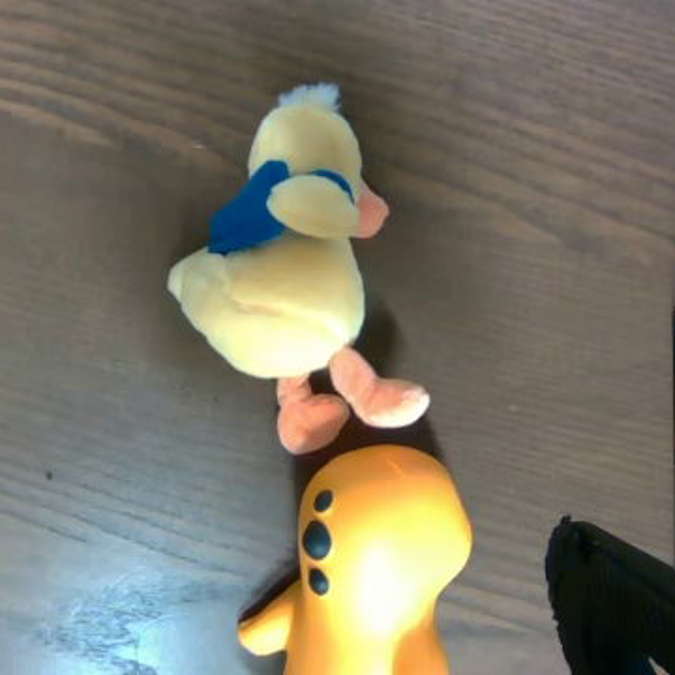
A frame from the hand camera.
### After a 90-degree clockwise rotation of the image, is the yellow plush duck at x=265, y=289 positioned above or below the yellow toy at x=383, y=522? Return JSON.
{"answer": "above"}

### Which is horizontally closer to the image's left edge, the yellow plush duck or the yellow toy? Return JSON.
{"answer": "the yellow plush duck"}

